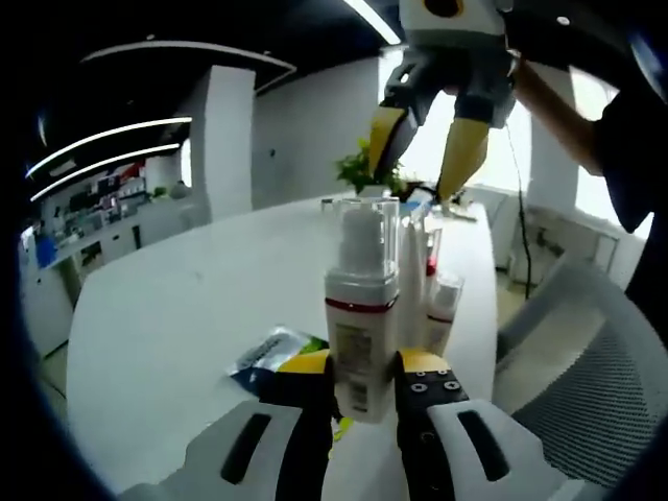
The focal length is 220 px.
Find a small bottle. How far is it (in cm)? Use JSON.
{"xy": [362, 282], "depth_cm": 7.9}
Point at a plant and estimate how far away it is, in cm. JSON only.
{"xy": [353, 166], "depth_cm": 105.0}
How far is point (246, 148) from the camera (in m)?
2.315
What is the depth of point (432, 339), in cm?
20.1
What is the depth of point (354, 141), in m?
2.345
